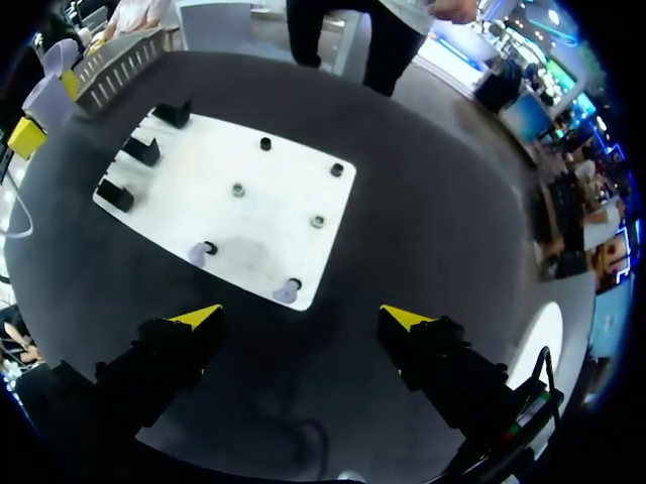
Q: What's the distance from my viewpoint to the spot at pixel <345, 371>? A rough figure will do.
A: 172 mm.
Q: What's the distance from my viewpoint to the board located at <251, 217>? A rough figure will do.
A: 190 mm.
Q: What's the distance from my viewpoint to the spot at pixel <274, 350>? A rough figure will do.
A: 169 mm.
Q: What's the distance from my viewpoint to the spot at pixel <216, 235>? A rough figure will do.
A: 181 mm.
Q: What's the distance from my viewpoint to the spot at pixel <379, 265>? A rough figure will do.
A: 202 mm.
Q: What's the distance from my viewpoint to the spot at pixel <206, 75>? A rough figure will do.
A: 239 mm.
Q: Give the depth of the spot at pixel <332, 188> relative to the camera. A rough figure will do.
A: 209 mm.
